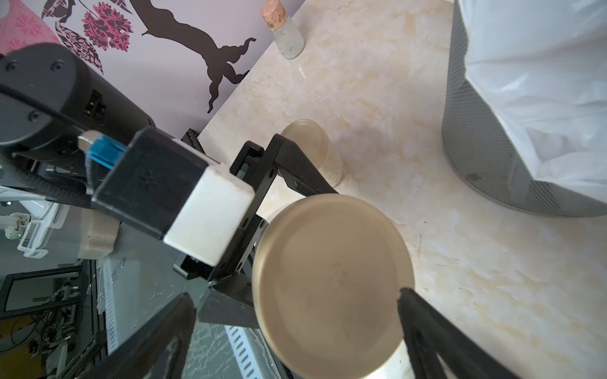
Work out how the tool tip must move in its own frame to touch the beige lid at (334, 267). Right 1.8 centimetres, then up 0.6 centimetres, then forward 1.4 centimetres.
